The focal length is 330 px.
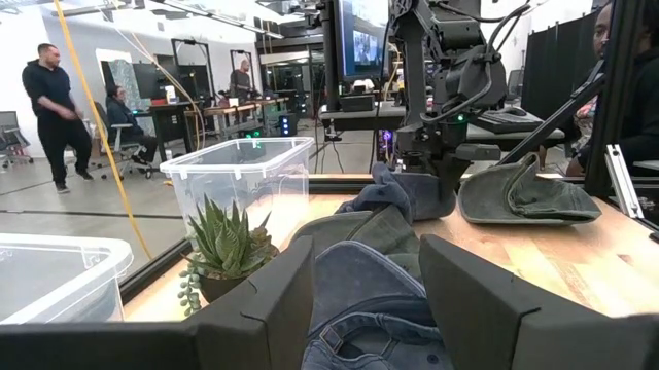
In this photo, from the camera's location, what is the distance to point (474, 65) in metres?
0.425

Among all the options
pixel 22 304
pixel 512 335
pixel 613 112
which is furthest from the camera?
pixel 613 112

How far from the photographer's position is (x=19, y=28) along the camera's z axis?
4.971 metres

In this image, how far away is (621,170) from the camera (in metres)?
0.625

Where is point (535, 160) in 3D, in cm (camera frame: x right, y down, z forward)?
(40.0, -5.5, 65.1)

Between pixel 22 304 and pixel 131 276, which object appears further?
pixel 131 276

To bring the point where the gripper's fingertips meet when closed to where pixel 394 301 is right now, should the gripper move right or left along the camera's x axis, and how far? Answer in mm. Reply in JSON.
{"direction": "right", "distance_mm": 47}

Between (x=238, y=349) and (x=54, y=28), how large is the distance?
6.993 m

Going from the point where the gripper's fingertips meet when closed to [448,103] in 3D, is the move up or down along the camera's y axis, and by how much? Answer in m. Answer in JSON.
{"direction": "up", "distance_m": 0.144}

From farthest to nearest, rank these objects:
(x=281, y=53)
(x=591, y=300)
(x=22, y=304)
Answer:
(x=281, y=53), (x=591, y=300), (x=22, y=304)

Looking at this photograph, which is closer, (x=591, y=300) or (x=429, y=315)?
(x=429, y=315)

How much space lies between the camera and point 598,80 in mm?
622

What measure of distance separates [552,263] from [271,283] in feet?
1.622

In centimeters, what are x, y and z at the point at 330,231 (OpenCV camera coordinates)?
(-0.3, 6.3, 48.5)

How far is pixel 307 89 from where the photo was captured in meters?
5.790

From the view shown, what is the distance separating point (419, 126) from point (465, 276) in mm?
473

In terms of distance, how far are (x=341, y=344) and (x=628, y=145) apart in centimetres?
74.0

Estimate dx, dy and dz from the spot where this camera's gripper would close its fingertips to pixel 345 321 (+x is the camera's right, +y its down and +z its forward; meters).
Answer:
(0.002, 0.103, 0.197)

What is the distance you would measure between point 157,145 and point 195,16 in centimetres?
230.3

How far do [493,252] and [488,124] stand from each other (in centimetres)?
75.9

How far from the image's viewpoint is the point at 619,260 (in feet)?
1.467

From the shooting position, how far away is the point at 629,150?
0.674 metres

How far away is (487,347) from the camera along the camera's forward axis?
6.7cm

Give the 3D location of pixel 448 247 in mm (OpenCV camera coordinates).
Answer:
(32, 16, 92)

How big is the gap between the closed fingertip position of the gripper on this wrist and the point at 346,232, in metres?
0.378

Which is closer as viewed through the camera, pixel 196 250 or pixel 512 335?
pixel 512 335

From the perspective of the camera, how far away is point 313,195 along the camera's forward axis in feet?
2.611
